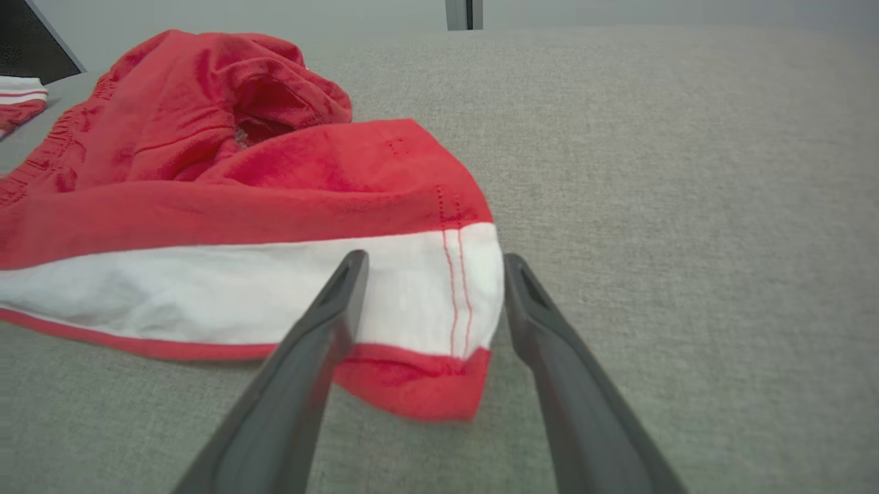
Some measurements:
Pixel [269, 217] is 1.3 inches above the tabletop.
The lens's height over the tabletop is 4.4 inches.
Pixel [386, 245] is 1.0 inches above the tabletop.
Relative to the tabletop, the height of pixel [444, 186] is 1.4 inches.
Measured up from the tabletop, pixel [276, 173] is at 1.2 inches.
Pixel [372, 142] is 1.3 inches above the tabletop.
